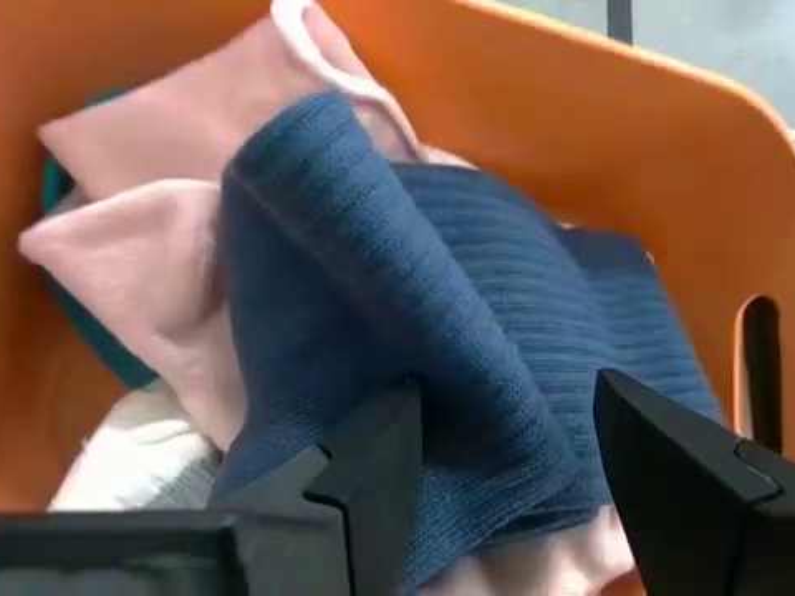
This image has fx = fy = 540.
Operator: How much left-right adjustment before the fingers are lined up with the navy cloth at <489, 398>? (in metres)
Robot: Left by 0.006 m.
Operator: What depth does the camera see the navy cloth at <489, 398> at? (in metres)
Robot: Approximately 0.098 m.
